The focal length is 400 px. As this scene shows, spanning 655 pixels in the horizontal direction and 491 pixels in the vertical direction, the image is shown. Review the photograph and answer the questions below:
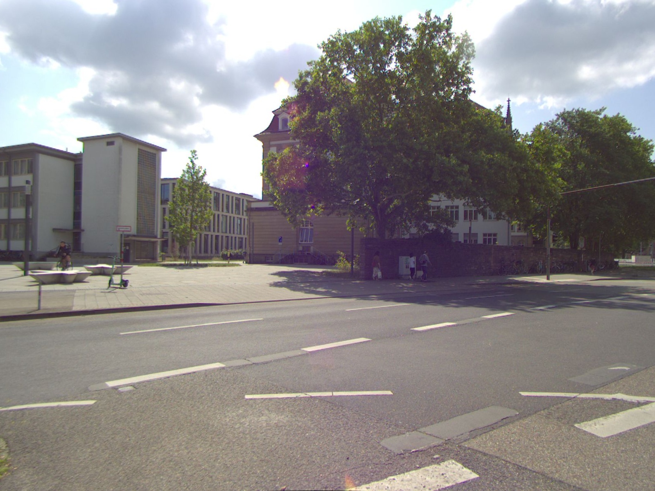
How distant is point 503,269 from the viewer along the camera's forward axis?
31.1m

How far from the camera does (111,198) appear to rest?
41.6 m

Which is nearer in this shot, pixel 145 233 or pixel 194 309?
pixel 194 309

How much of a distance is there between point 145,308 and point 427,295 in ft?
31.8

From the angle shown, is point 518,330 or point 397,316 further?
point 397,316

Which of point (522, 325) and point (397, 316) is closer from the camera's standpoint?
point (522, 325)

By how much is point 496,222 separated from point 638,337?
46.7 metres

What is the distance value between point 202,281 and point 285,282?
3716 mm

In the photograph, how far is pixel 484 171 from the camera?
25609 millimetres

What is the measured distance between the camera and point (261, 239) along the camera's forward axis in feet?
149

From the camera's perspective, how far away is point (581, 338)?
709 cm

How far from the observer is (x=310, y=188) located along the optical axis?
25.2 meters

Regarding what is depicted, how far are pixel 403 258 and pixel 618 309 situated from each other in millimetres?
14065

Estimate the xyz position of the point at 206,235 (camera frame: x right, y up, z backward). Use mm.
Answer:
(-22044, 1804, -72997)

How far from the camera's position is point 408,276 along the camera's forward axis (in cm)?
2388

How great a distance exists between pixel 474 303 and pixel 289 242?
3261 centimetres

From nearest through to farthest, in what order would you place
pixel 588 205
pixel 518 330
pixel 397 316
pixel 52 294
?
pixel 518 330 < pixel 397 316 < pixel 52 294 < pixel 588 205

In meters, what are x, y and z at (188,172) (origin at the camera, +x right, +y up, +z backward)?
(-11.62, 5.81, -33.35)

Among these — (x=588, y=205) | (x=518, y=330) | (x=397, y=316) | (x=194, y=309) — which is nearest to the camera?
(x=518, y=330)

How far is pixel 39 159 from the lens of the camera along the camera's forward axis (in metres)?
40.7

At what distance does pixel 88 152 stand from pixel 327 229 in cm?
2696

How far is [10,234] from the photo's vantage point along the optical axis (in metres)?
41.4

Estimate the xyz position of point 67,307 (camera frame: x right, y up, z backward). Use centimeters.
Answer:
(-673, -155, -1029)
